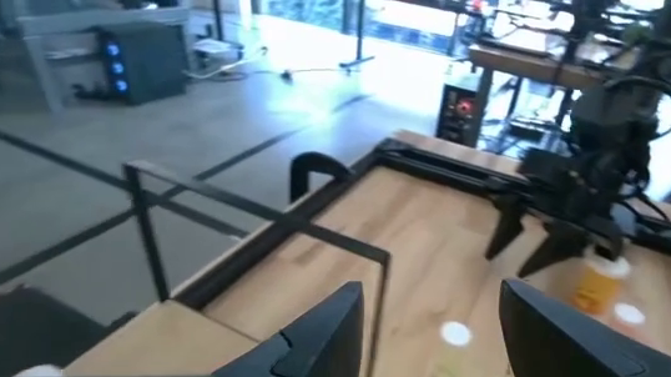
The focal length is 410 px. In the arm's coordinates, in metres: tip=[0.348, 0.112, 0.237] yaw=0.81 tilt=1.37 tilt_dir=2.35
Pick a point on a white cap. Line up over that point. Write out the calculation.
White cap: pixel (455, 332)
Going straight down, the gripper lands: below the image
Gap right in the image ≈ 0.065 m
Gap up in the image ≈ 0.163 m
Image right, in the arm's axes = (cos(yaw), sin(yaw)) = (cos(0.81), sin(0.81)) = (0.689, 0.724)
Image up, in the arm's axes = (-sin(yaw), cos(yaw)) = (-0.724, 0.689)
Move = gap right * image right + gap up * image up = 0.065 * (0.689, 0.724) + 0.163 * (-0.724, 0.689) = (-0.073, 0.159) m
Target = tip + move = (0.348, 0.112) + (-0.073, 0.159) = (0.275, 0.271) m
Distance to move = sqrt((-0.073)^2 + 0.159^2) = 0.175 m
Lined up already (within 0.02 m)? 0.175 >= 0.02, so no
